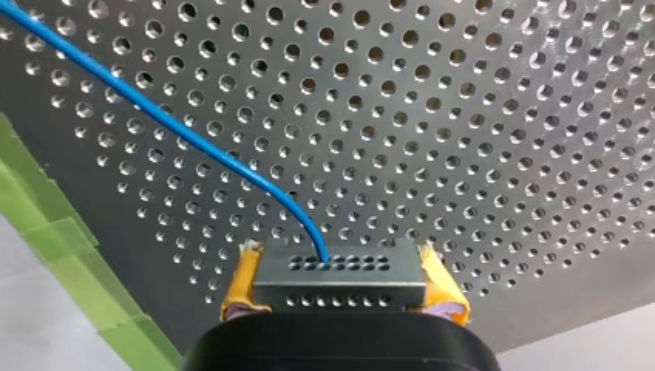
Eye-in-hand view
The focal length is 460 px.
(1) Report the depth value at the perforated table at (495,116).
Solution: The distance from the camera to the perforated table at (495,116) is 273 millimeters.
(2) Which is nearer in depth, the grey connector at (340,272) or the point at (53,288)?
Solution: Of the grey connector at (340,272) and the point at (53,288), the camera is closer to the grey connector at (340,272).
(3) depth of the point at (285,326)
Solution: The image puts the point at (285,326) at a depth of 84 millimeters.
(4) Is the point at (53,51) in excess of 200 millimeters from the lens?
Solution: yes
(5) Give me the range from the camera to the point at (200,260).
Solution: The depth of the point at (200,260) is 320 millimeters.
(6) Give me the range from the camera to the point at (402,95).
Solution: In this image, the depth of the point at (402,95) is roughly 265 millimeters.
(7) What is the distance between the camera and the point at (515,96)?
Solution: The camera is separated from the point at (515,96) by 267 millimeters.
(8) How far does the grey connector at (340,272) sit from the perforated table at (495,116)?
Solution: Going straight from the perforated table at (495,116) to the grey connector at (340,272) covers 199 millimeters.
